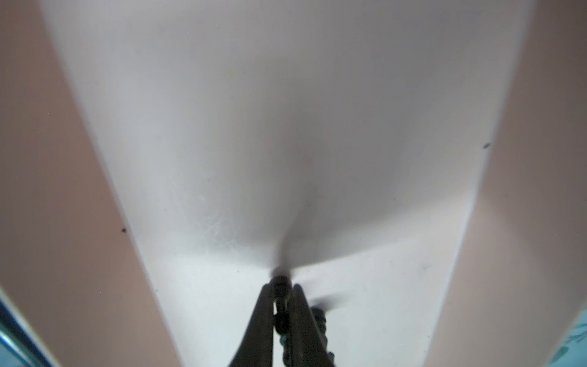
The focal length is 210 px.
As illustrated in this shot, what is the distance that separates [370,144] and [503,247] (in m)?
0.075

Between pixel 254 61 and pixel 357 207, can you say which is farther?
pixel 357 207

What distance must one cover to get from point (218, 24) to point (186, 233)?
8.3 centimetres

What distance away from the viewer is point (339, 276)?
0.113 m

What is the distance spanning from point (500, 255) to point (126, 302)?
17.4 cm

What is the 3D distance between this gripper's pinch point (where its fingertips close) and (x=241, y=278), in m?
0.027

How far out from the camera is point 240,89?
0.078 meters

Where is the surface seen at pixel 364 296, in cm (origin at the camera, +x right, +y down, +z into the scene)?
(4.7, 6.4, 11.9)

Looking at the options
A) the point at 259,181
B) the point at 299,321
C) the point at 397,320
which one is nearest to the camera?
the point at 299,321

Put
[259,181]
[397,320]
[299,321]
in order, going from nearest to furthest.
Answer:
[299,321], [259,181], [397,320]

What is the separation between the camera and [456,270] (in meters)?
0.114

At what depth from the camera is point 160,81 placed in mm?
76

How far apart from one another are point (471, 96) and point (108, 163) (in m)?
0.151

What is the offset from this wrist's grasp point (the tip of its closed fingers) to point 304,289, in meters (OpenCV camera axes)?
(0.013, 0.007, 0.021)

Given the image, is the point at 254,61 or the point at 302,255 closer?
the point at 254,61

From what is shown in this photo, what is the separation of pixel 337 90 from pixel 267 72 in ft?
0.089

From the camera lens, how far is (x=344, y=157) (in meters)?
0.089

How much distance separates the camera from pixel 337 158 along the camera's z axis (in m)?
0.089

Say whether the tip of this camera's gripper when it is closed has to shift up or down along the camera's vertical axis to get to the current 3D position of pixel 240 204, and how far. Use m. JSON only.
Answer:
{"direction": "up", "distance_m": 0.039}

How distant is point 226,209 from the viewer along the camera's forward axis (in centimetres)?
9.5

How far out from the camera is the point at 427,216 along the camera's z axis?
0.334ft

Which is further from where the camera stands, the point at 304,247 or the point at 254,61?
the point at 304,247

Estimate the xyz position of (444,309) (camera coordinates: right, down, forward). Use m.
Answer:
(0.098, 0.074, 0.125)

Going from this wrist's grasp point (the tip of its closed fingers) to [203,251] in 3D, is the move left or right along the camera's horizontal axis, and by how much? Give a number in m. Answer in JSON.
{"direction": "left", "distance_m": 0.039}

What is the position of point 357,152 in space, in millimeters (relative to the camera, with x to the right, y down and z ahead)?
(32, -11, 88)

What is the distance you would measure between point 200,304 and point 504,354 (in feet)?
0.497

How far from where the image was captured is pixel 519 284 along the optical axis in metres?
0.087
